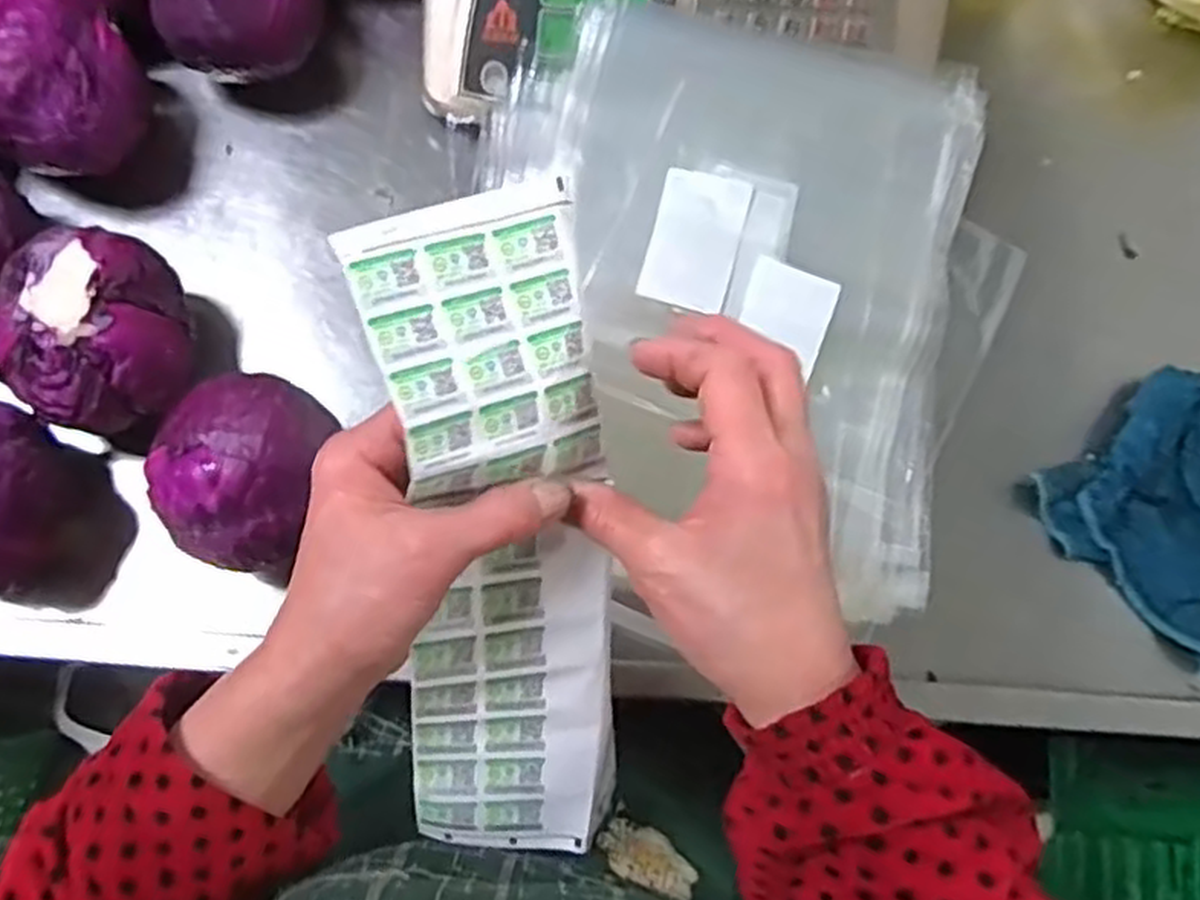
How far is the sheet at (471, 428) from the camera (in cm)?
34.9
